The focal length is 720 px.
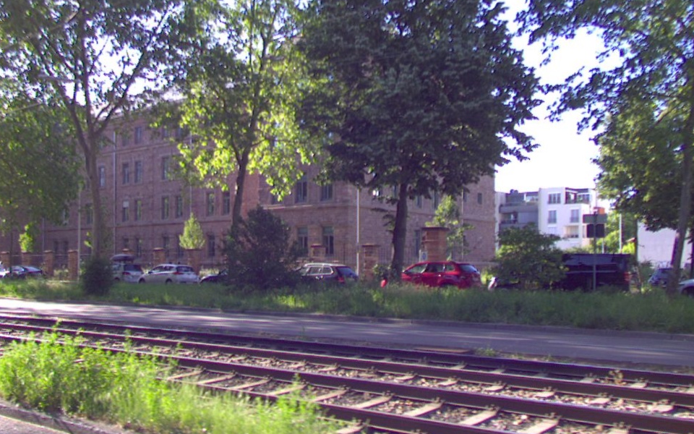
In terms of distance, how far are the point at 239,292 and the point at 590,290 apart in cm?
1318

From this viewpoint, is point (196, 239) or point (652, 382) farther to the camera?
point (196, 239)

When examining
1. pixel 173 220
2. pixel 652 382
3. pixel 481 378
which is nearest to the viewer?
pixel 652 382

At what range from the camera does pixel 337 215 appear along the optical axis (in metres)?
49.6

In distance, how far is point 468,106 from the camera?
78.9ft

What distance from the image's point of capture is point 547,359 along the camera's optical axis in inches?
475

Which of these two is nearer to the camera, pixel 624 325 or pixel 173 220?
pixel 624 325

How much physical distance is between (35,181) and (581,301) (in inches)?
1295

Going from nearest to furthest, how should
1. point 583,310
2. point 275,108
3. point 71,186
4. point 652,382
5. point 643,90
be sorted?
point 652,382 → point 583,310 → point 643,90 → point 275,108 → point 71,186

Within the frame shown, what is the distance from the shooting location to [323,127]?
30.7 meters

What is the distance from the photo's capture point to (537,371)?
10.6 metres

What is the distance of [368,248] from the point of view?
50911 mm

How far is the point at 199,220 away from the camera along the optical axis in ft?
217

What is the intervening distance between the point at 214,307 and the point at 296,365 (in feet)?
50.1

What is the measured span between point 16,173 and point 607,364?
4276 cm

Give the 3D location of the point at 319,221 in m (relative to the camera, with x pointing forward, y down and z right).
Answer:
(50.37, 0.34, -1.95)

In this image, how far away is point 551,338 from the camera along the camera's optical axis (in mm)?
17526

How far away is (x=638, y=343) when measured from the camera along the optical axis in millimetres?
16738

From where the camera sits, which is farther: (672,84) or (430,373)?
(672,84)

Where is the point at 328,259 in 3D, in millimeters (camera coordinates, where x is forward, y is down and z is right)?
(50028, 2873, -1304)

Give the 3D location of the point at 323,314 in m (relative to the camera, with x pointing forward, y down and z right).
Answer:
(22.58, 2.98, -0.75)

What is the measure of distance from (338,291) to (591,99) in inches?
407

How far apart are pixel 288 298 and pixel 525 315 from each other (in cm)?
983
